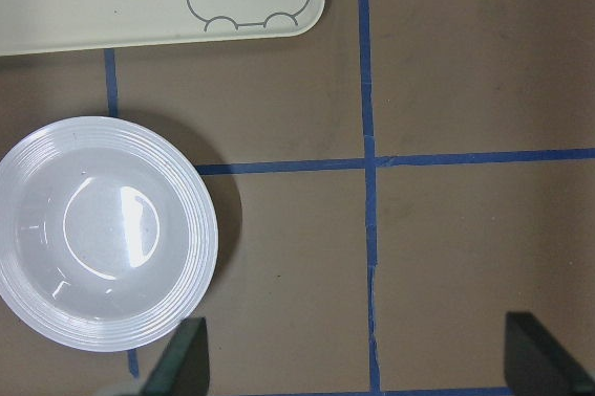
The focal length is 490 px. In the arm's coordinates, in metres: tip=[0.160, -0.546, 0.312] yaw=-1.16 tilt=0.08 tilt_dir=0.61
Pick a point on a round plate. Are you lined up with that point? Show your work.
Round plate: at (99, 223)
Going straight down, the gripper lands at: (335, 198)
Error right in the image ≈ -0.232 m
Error up in the image ≈ -0.020 m
Image right, in the arm's axes = (cos(yaw), sin(yaw)) = (cos(-1.16), sin(-1.16)) = (0.399, -0.917)
Image up, in the arm's axes = (-sin(yaw), cos(yaw)) = (0.917, 0.399)
Move = error right · image right + error up · image up = -0.232 · (0.399, -0.917) + (-0.020) · (0.917, 0.399) = (-0.111, 0.205) m
New position = tip + move = (0.160, -0.546) + (-0.111, 0.205) = (0.049, -0.341) m
Distance to move = √((-0.111)² + 0.205²) = 0.233 m
Lined up (within 0.02 m)? 0.233 ≥ 0.02, so no
